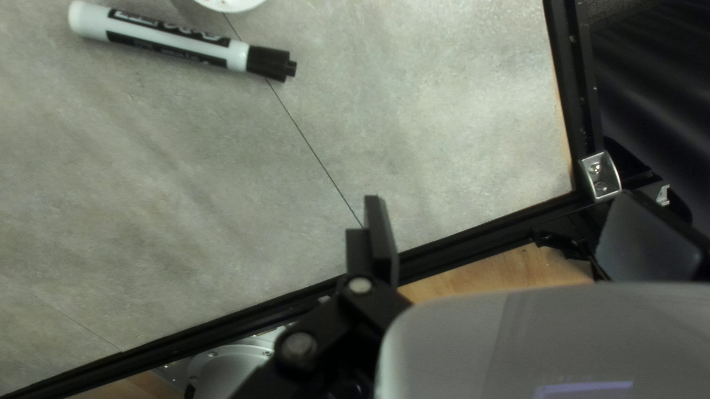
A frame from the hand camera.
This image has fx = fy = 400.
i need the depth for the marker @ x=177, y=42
About 20.8 cm
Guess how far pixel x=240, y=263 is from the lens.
About 32.7 cm
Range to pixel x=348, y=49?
About 23.2 cm
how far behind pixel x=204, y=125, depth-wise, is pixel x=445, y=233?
About 6.5 cm
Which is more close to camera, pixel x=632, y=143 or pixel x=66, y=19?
Pixel x=66, y=19
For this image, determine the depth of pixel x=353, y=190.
About 29.0 cm
